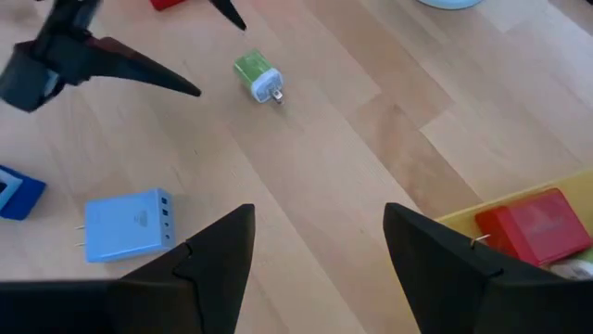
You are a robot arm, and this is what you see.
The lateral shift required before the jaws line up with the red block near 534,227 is 159 millimetres right.
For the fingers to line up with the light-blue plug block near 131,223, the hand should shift 132 millimetres left.
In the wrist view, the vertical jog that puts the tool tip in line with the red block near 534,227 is 59 millimetres down.
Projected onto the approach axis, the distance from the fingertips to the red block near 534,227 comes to 88 millimetres.
